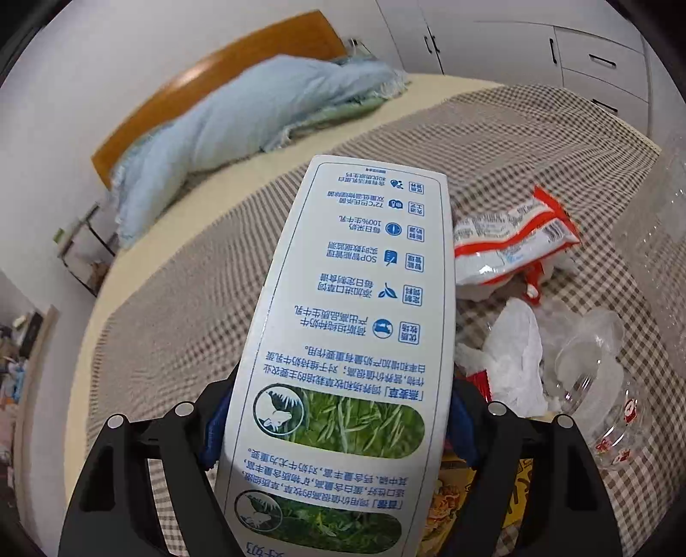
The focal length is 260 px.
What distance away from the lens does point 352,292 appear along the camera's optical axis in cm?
9.8

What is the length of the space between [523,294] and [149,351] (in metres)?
0.569

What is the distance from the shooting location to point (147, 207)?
0.924 meters

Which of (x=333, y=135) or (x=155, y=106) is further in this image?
(x=155, y=106)

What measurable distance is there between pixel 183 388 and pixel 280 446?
30.8cm

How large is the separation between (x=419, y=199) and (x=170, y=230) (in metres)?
0.917

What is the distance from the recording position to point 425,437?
0.073 metres

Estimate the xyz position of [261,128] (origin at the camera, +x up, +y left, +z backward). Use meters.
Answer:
(0.525, 0.253, -0.739)

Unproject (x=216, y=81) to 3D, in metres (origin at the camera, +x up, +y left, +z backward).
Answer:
(1.202, 0.708, -1.070)

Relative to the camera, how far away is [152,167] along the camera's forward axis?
903mm

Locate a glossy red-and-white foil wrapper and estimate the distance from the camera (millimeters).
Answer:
(510, 244), 189 millimeters

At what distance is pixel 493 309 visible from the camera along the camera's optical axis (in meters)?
0.217

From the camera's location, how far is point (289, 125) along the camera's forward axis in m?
0.722

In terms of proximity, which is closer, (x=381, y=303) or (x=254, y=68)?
(x=381, y=303)

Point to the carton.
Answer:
[356, 326]

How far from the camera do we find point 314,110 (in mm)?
706

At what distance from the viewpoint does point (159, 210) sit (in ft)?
3.150

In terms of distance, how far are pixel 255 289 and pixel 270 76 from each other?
0.843 m

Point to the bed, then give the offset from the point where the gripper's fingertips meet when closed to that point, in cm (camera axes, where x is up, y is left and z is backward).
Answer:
[180,317], offset (-1.9, 27.7, -27.8)

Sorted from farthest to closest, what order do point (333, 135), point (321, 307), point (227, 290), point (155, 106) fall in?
point (155, 106)
point (333, 135)
point (227, 290)
point (321, 307)
